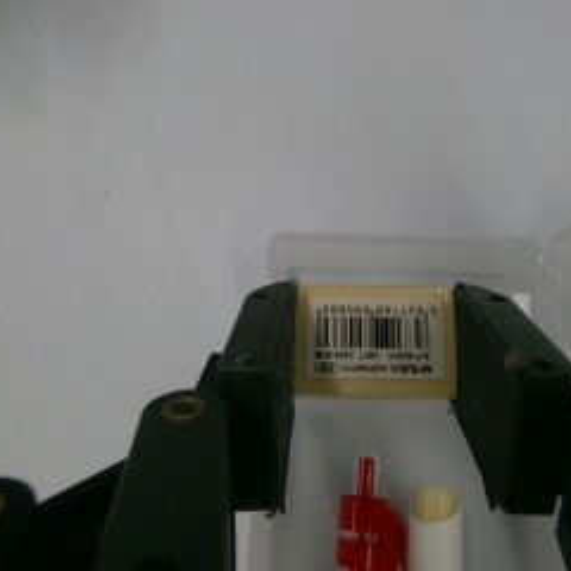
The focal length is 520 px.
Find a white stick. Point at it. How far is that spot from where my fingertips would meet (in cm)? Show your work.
Where the fingertips would meet: pixel (363, 315), depth ≈ 11.2 cm
White stick: pixel (438, 519), depth ≈ 11.9 cm
Ahead = object depth − fingertip depth = 11.9 − 11.2 = 0.7 cm
Right of the fingertips ≈ 1.8 cm
Down from the fingertips ≈ 4.8 cm
Straight-line distance = √(ahead² + right² + down²) = √(0.7² + 1.8² + 4.8²) = 5.2 cm
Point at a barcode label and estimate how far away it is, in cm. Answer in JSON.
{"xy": [372, 324], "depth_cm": 9.6}
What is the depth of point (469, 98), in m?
0.177
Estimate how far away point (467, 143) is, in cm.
17.1
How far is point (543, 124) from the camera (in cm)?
17.4
